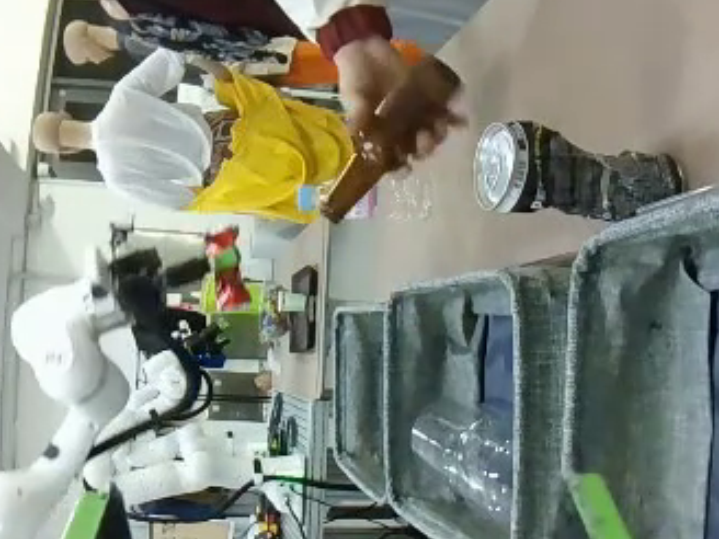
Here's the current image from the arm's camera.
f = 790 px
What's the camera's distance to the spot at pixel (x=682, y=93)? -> 48.8 cm
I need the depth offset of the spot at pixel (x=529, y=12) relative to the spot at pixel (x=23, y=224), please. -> -430.2 cm
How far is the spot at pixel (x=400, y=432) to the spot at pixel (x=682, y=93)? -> 43.4 cm
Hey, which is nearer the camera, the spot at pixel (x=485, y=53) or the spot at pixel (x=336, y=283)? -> the spot at pixel (x=485, y=53)
